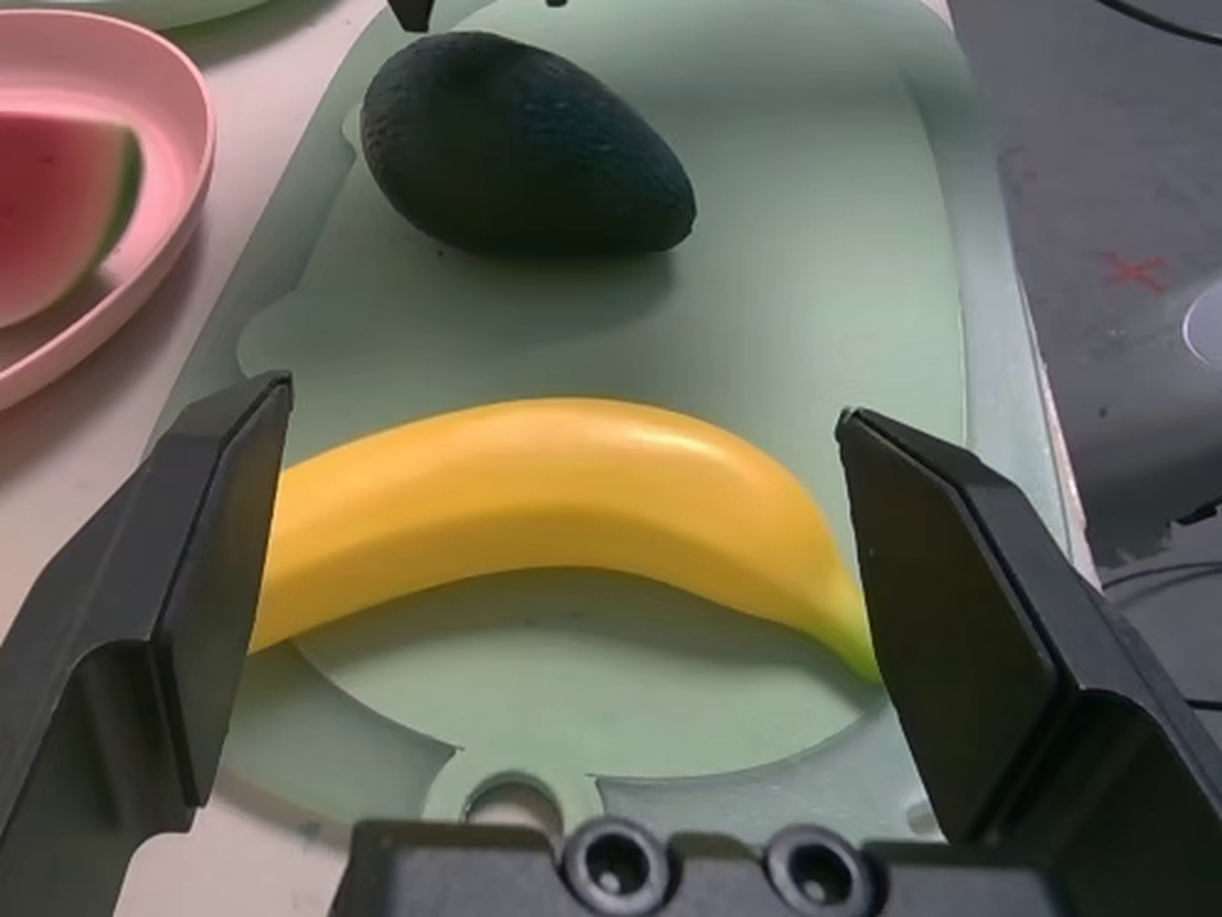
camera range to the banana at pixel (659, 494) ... 196 mm
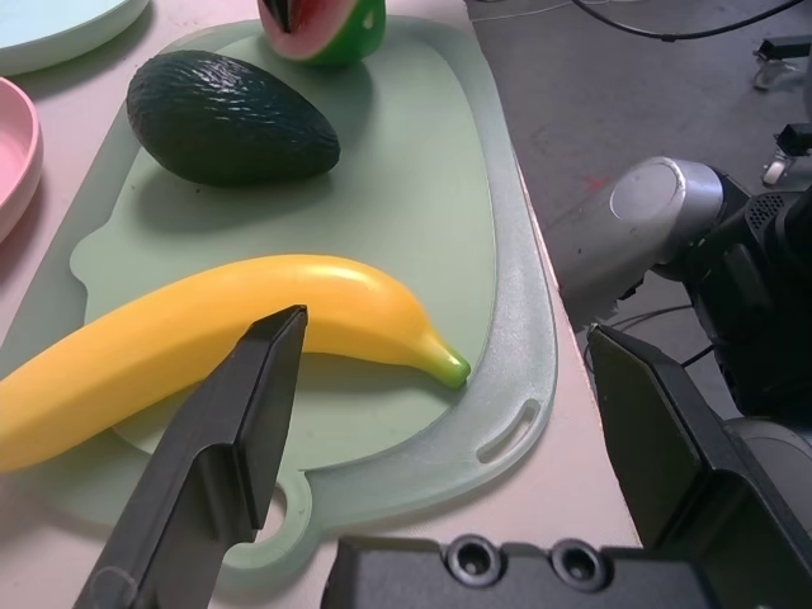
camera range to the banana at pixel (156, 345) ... 164 mm
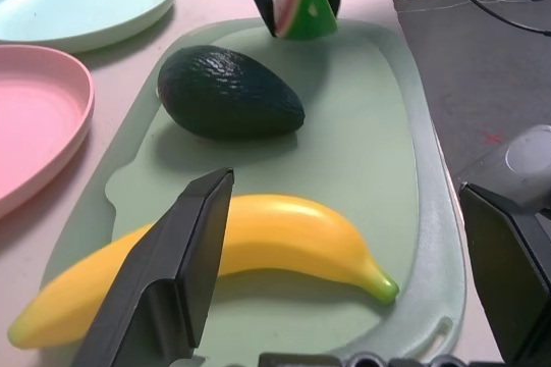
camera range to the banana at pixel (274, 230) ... 187 mm
